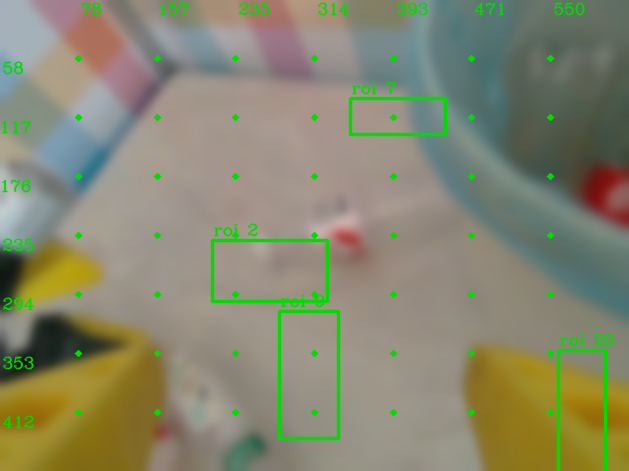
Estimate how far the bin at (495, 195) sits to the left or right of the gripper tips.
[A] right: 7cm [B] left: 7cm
A
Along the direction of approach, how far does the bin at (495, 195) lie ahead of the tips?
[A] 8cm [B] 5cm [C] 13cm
A
